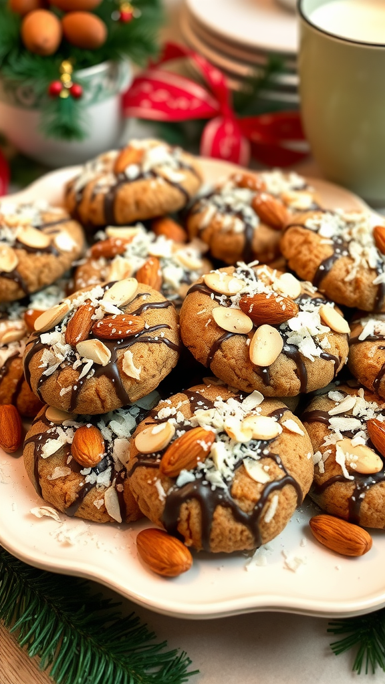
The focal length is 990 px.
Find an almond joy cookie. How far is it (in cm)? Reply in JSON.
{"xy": [220, 467], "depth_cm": 33.4}
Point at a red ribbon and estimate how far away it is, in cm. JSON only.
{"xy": [218, 110], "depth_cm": 54.1}
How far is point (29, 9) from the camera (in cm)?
48.1
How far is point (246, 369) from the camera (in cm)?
35.4
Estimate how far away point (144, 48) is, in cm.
50.7
